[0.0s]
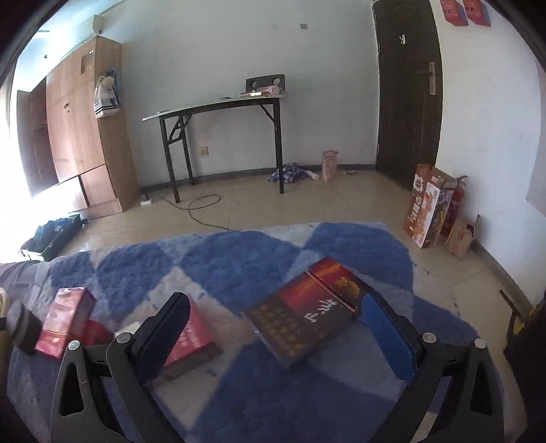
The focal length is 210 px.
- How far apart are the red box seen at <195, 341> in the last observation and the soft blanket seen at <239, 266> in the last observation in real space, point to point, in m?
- ~0.09 m
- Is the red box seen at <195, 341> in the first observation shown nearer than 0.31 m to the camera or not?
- yes
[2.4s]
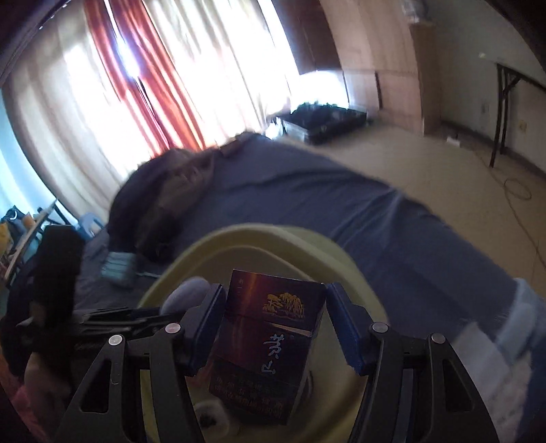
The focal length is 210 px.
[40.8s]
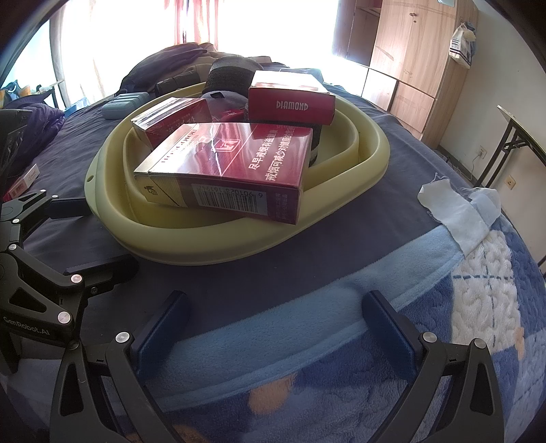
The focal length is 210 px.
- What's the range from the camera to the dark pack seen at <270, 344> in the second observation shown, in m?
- ~0.09 m
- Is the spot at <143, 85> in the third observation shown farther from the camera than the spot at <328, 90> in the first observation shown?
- no
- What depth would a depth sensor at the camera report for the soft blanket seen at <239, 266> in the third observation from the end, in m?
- ~0.21 m
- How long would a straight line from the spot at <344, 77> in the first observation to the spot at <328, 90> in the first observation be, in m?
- ~0.21 m
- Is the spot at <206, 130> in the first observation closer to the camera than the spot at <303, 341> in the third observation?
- no
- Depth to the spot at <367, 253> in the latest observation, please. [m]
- ~0.12 m
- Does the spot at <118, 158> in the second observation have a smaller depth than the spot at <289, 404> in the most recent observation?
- no
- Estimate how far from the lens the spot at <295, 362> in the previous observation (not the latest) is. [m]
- ~0.09 m
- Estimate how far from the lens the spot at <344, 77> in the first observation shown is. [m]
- ~1.37 m
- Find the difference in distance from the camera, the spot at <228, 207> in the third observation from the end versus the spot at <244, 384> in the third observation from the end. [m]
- ~1.20 m
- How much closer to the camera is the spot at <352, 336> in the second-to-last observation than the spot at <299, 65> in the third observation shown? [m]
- 1.30 m
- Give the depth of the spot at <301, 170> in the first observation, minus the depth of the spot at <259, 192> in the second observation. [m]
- 1.34 m
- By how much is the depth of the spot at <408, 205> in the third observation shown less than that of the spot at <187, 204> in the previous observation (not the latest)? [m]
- 0.22 m
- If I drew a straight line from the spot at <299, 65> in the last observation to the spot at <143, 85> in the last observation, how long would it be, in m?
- ~1.58 m
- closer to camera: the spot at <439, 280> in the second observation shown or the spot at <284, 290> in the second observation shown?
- the spot at <284, 290> in the second observation shown
